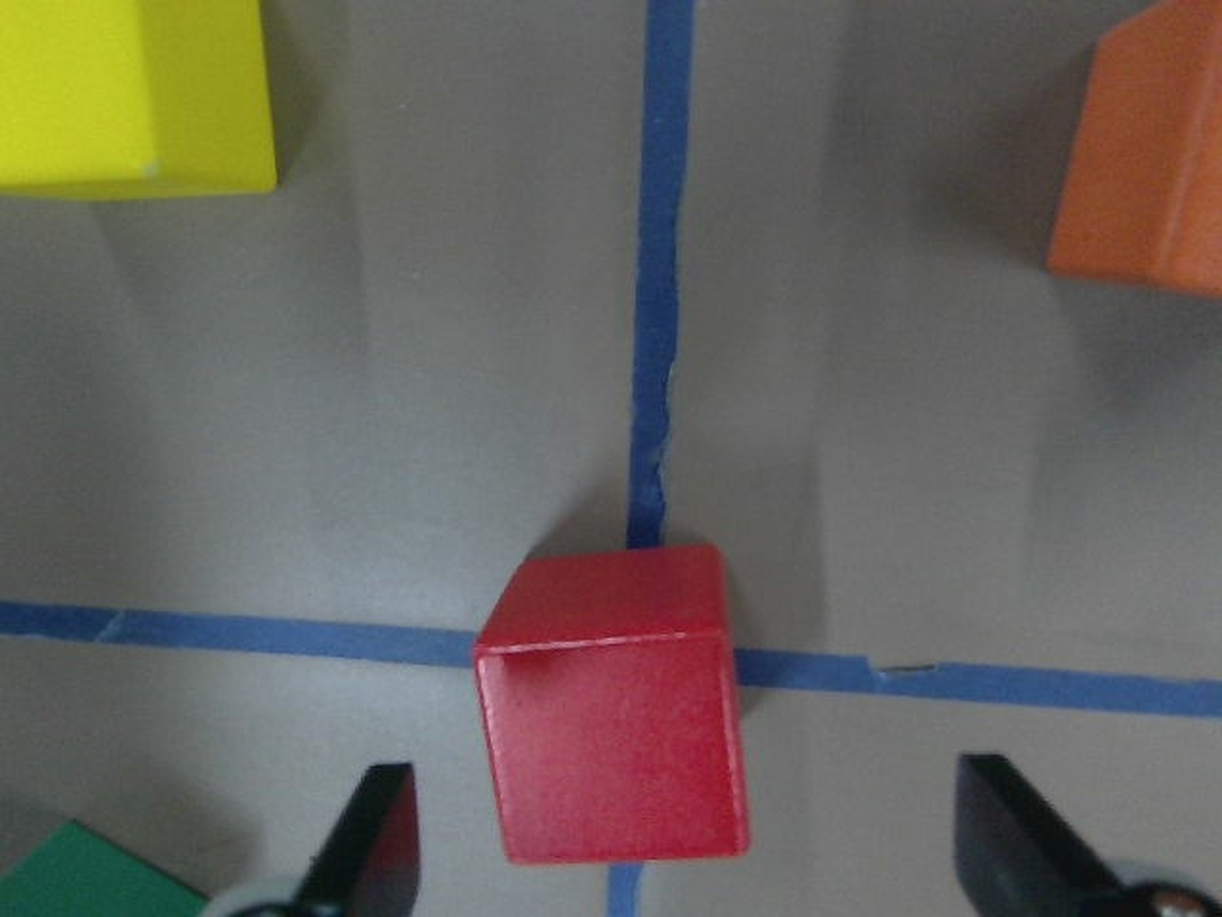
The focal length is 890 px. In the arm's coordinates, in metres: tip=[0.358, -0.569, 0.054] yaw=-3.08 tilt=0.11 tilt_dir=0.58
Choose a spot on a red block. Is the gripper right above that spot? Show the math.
Red block: pixel (604, 654)
Where the gripper would land: (681, 752)
Offset right in the picture ≈ -0.015 m
Offset up in the picture ≈ 0.020 m
Picture right, in the arm's axes = (cos(yaw), sin(yaw)) = (cos(-3.08), sin(-3.08)) = (-0.998, -0.062)
Picture up, in the arm's axes = (-sin(yaw), cos(yaw)) = (0.062, -0.998)
Move = offset right × picture right + offset up × picture up = -0.015 × (-0.998, -0.062) + 0.020 × (0.062, -0.998) = (0.016, -0.019) m
Goal = tip + move = (0.358, -0.569) + (0.016, -0.019) = (0.374, -0.588) m
Distance to move = √(0.016² + (-0.019)²) = 0.025 m
Lined up (within 0.02 m)? 0.025 ≥ 0.02, so no
